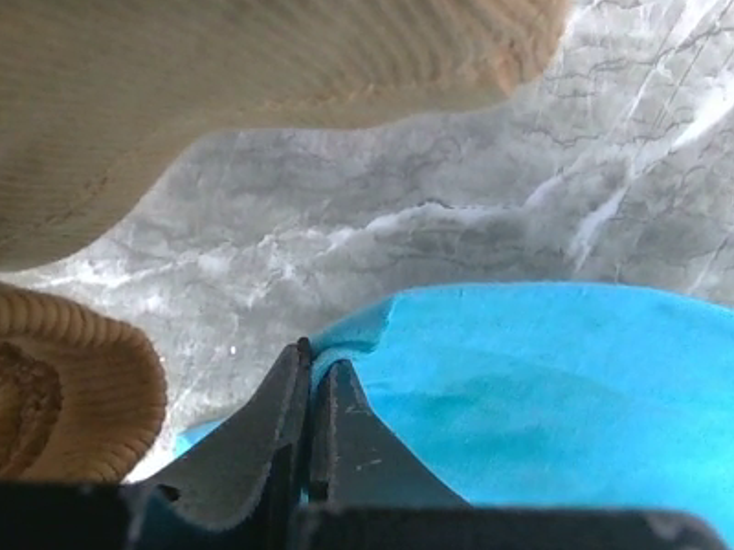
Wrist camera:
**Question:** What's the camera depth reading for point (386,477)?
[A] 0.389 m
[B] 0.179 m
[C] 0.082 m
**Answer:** C

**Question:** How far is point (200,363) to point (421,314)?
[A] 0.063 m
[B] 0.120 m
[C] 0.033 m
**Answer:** A

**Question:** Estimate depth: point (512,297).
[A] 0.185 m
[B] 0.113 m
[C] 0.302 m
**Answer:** A

